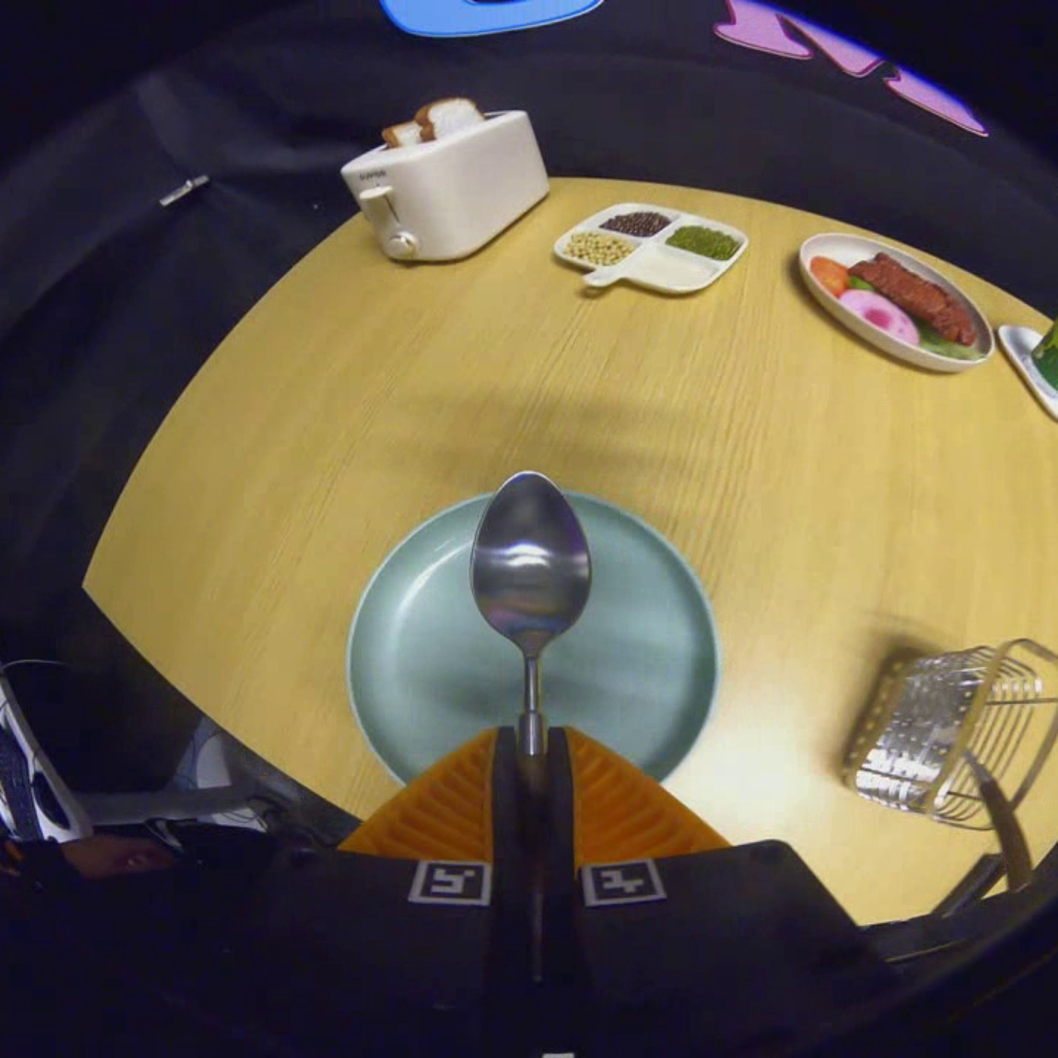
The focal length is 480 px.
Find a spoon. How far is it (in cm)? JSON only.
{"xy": [532, 566], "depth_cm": 15.5}
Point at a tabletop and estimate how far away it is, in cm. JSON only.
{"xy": [761, 441], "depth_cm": 28.8}
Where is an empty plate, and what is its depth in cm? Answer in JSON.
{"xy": [422, 660], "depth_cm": 27.1}
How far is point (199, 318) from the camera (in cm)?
63.8
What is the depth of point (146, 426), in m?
0.647
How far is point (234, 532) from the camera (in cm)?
34.6
